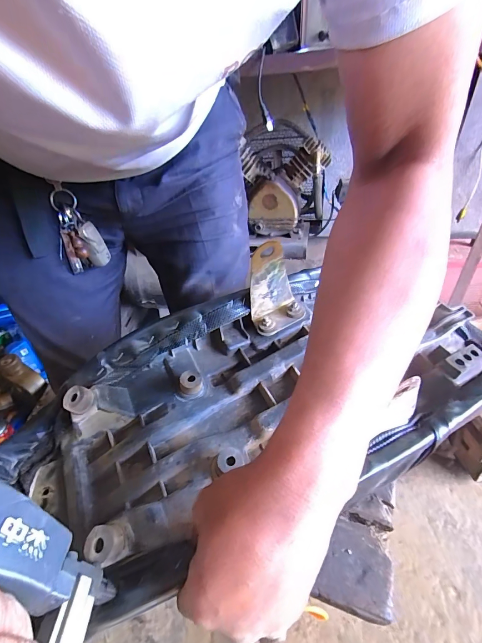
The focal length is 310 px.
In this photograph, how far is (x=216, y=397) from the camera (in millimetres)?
354

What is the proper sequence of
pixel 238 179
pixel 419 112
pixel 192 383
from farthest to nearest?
1. pixel 238 179
2. pixel 192 383
3. pixel 419 112

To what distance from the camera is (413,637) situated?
1.977 feet

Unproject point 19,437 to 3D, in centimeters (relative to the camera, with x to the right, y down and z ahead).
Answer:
(-24.6, 12.9, 34.7)

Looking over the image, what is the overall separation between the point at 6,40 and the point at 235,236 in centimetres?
39.1

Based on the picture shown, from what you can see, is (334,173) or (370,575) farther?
(334,173)

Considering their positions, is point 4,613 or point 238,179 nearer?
point 4,613

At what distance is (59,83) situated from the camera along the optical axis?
5.69 inches

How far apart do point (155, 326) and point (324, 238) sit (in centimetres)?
91.9

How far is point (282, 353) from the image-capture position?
14.41 inches

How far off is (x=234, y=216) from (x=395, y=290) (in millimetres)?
347

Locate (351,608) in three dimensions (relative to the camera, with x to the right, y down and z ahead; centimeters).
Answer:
(9.5, 24.7, 27.0)

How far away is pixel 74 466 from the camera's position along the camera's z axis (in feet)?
1.042

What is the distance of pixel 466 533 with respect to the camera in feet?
2.369

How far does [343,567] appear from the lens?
11.43 inches

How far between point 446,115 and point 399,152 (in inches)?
1.17

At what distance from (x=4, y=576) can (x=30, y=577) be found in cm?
1.4

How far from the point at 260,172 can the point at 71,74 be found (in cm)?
91.5

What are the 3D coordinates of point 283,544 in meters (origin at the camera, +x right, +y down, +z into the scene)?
(0.024, 0.128, 0.179)

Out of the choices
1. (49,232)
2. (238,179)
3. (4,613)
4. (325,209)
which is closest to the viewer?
(4,613)

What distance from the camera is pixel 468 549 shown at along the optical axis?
2.304ft

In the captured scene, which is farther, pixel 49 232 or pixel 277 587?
pixel 49 232

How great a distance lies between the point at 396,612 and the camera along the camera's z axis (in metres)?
0.634
